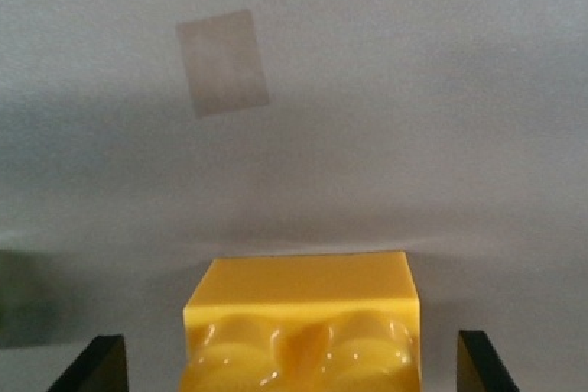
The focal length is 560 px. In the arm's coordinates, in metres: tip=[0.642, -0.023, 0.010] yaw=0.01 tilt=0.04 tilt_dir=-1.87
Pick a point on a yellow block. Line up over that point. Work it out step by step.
Yellow block: at (317, 334)
Spot straight below the gripper: (294, 344)
Gap right in the picture ≈ 0.007 m
Gap up in the picture ≈ 0.012 m
Picture right, in the arm's axes = (cos(yaw), sin(yaw)) = (cos(0.01), sin(0.01)) = (1.000, 0.010)
Picture up, in the arm's axes = (-sin(yaw), cos(yaw)) = (-0.010, 1.000)
Move = gap right · picture right + gap up · picture up = 0.007 · (1.000, 0.010) + 0.012 · (-0.010, 1.000) = (0.007, 0.012) m
Target = tip + move = (0.642, -0.023) + (0.007, 0.012) = (0.649, -0.011) m
Distance to move = √(0.007² + 0.012²) = 0.014 m
Lined up before moving (within 0.02 m)? 0.014 < 0.02, so yes
